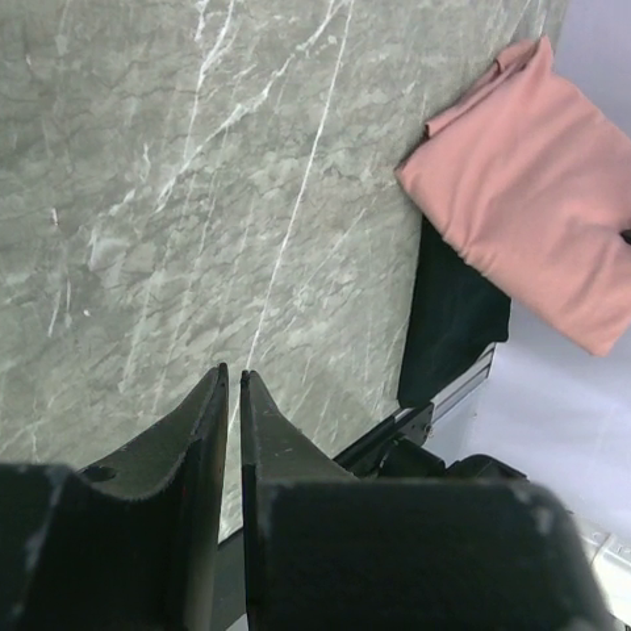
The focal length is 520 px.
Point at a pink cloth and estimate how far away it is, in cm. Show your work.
Position in the image: (529, 183)
Edge pixels: (481, 271), (624, 136)
Apparent span = sqrt((624 - 481)**2 + (271 - 136)**2) = 197 px
True span ~ 17.9 cm
Depth = focal length * true span / apparent span = 520 * 17.9 / 197 = 47.2 cm
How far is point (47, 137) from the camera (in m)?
0.230
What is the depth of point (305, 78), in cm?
32.5
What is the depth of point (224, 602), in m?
0.069
